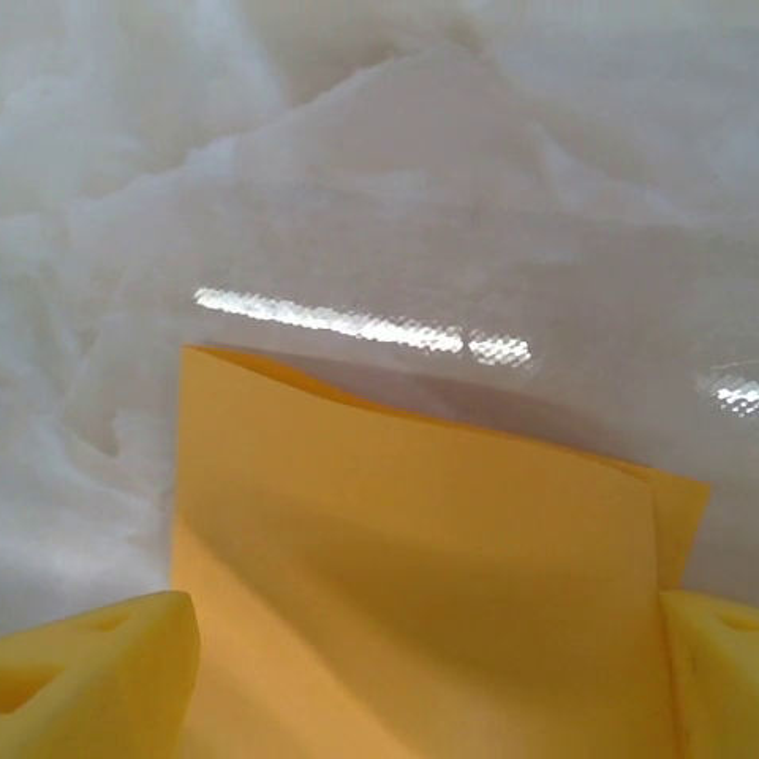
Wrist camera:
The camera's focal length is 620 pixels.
fingertips to the thin orange paper sheet at (416, 585), forward component along the approach axis only, in cm?
Answer:
It's 1.0cm.
Q: lateral offset of the thin orange paper sheet at (416, 585) from the end effector's fingertips. Answer in cm.
Answer:
Something like 0.1cm left.
